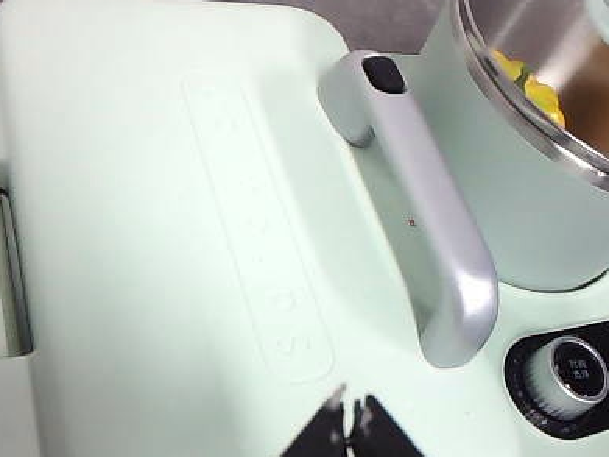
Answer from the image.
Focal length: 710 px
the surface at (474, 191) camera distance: 32 cm
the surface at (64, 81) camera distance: 29 cm
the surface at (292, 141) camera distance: 31 cm
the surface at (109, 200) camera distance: 27 cm
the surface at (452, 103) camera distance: 32 cm
